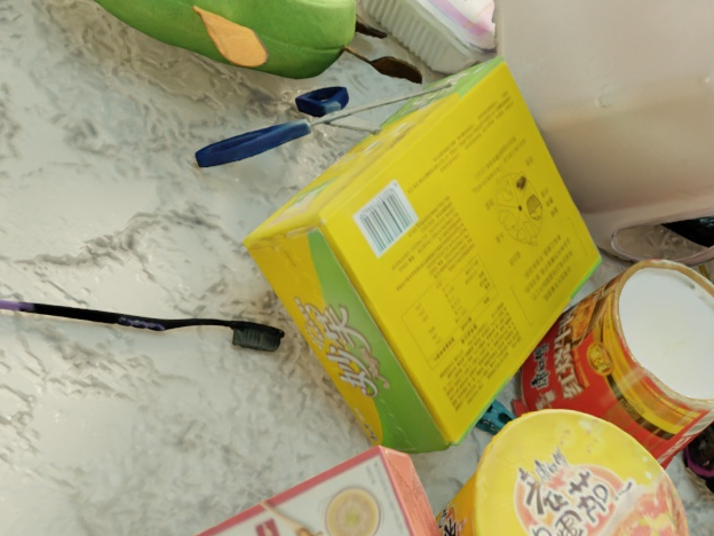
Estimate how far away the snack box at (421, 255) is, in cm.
64.7
